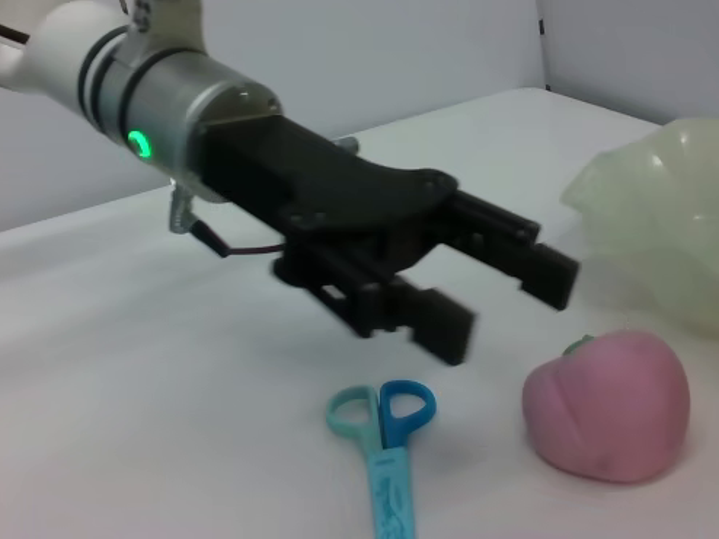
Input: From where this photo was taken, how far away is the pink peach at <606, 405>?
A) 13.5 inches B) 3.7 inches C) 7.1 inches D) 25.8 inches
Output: A
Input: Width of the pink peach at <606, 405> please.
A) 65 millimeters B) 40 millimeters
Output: A
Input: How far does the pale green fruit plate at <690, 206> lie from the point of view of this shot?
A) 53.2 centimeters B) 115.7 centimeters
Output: A
